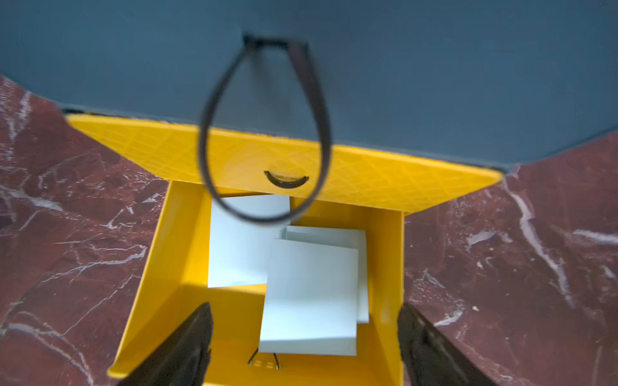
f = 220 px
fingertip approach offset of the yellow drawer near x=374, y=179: 0.038 m
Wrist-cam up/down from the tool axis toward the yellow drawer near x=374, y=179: up
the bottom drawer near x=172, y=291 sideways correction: left: 0.117 m
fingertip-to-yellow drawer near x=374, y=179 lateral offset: right: 0.035 m
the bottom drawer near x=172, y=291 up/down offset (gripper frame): down: 0.072 m
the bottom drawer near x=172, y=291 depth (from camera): 0.191 m
